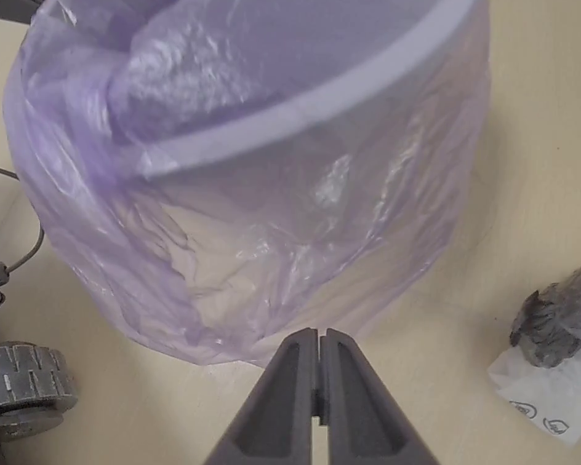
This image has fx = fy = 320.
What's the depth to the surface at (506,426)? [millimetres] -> It's 223 mm away.
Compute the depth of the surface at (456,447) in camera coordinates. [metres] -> It's about 0.230 m away.
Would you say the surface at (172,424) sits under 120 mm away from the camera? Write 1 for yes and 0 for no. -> 0
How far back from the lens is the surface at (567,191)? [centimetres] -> 25.9 cm from the camera.
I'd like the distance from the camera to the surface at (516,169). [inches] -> About 11.0 in.
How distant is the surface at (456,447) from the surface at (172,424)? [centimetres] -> About 25.4 cm apart.
